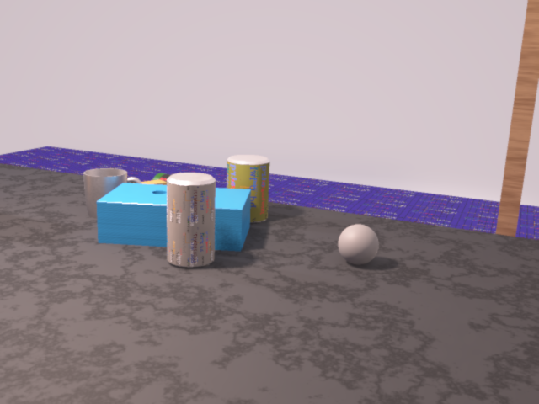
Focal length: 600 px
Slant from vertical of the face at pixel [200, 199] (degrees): 0
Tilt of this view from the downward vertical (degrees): 76
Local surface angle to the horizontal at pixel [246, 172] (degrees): 90
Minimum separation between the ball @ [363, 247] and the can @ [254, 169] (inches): 8.0
